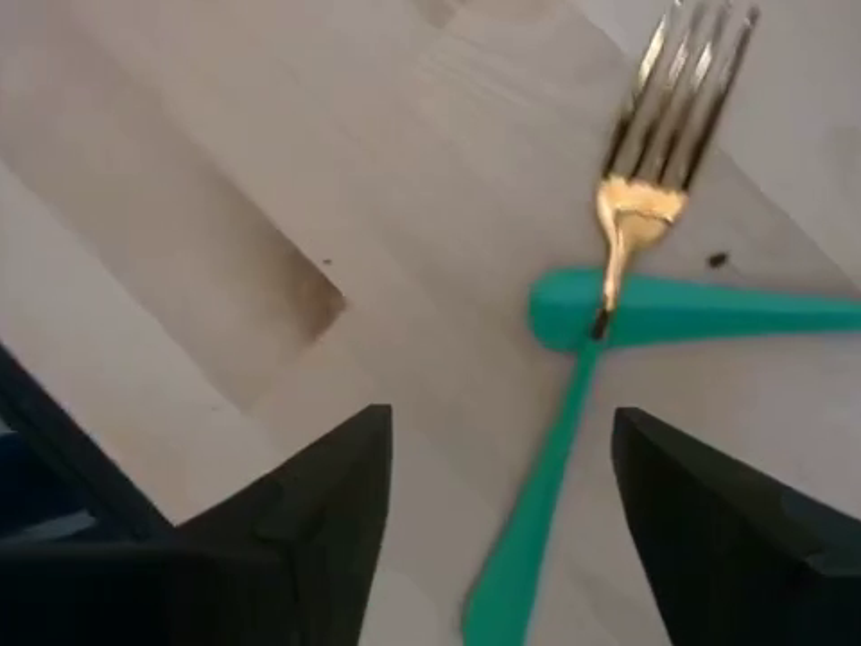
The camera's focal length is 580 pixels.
Estimate the left/right move needed to align the gripper with the fork at [637, 207]. Measure in centimetres.
Answer: That's 3.6 cm right.
If the end effector travels 3 cm straight along where it's pointed, does it stop short of the fork at [637, 207]? Return a boolean.
Answer: true
I want to point straight at the fork at [637, 207]. In my camera view, up or down?
Answer: It's up.
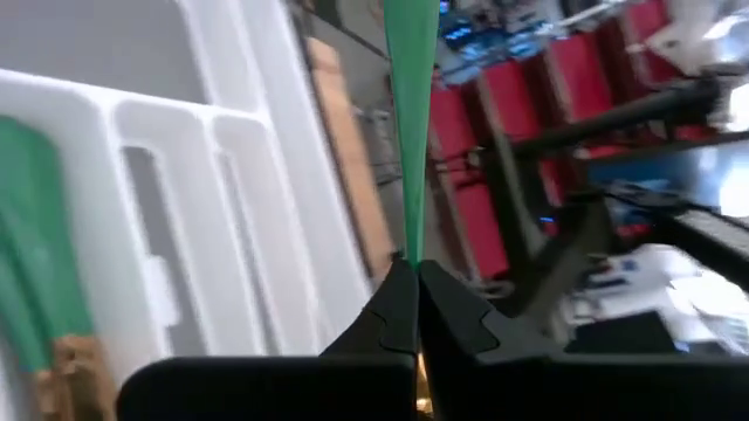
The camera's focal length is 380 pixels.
I want to point straight at the green handle at [410, 228]. In my camera view, up or down?
Answer: It's up.
